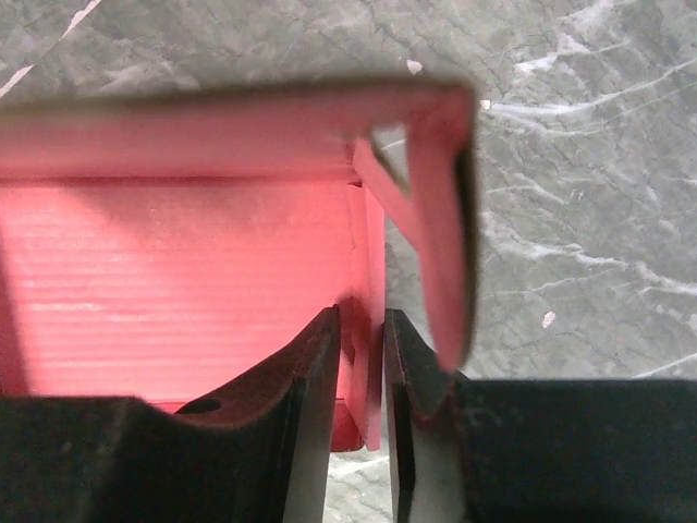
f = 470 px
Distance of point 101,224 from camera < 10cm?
No.
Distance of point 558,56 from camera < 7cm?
No.
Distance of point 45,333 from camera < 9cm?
No.
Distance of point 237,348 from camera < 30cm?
Yes.
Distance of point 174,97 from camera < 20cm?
Yes.
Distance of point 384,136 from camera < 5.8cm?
No.
